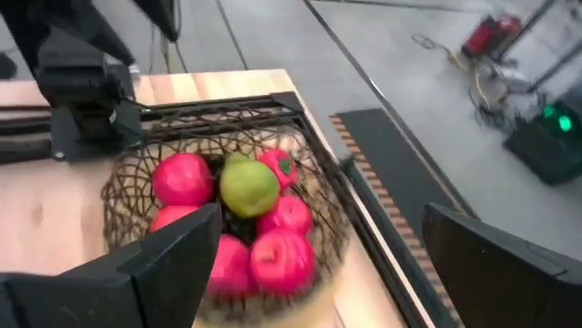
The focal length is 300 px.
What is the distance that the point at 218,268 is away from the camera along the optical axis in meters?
0.342

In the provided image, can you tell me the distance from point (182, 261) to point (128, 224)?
37.4 cm

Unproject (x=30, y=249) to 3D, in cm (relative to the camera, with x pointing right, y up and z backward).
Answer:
(-32.5, -10.4, -36.1)

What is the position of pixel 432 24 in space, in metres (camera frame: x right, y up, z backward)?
(1.727, 1.747, -3.627)

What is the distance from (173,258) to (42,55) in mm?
403

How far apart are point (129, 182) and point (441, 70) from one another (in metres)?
3.228

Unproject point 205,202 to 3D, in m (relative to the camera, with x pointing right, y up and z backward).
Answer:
(-0.122, -0.052, -0.408)

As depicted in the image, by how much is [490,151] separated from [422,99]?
0.678 meters

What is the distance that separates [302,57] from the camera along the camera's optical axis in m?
2.363

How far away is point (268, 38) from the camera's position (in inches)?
94.01

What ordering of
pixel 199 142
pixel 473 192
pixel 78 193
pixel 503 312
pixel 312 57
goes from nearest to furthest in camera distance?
pixel 503 312, pixel 78 193, pixel 199 142, pixel 473 192, pixel 312 57

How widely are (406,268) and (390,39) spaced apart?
3083 millimetres

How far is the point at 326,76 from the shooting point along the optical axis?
230.7 cm

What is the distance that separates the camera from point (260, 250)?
1.111 feet

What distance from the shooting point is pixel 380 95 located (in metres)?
2.373

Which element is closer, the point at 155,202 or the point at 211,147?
the point at 155,202

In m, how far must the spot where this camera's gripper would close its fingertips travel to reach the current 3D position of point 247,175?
0.256

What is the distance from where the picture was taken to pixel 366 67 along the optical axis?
2.559 m

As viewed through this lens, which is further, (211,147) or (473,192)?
(473,192)

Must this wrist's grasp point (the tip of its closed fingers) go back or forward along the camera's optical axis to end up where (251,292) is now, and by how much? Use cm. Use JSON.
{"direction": "forward", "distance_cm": 25.9}

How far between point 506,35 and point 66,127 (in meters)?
3.885

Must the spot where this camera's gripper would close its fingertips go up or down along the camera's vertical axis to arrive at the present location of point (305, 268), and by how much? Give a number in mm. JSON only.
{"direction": "down", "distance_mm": 97}

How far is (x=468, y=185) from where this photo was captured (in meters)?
2.006

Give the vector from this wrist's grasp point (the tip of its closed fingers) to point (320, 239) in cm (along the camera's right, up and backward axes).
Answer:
(3.2, -9.5, -34.4)

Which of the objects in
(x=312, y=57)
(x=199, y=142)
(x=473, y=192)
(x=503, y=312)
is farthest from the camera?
(x=312, y=57)

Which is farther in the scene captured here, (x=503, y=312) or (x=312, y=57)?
(x=312, y=57)

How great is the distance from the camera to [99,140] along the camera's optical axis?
0.448 metres
